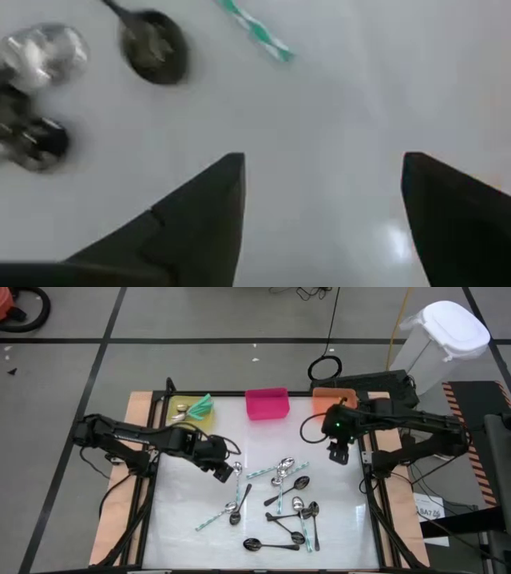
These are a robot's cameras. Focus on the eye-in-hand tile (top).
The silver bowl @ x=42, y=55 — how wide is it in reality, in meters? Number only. 0.054
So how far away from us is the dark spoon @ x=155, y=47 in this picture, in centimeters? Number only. 30.0
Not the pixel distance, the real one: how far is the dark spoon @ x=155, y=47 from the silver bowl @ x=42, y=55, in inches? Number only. 3.4
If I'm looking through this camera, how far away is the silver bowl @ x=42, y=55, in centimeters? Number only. 31.7
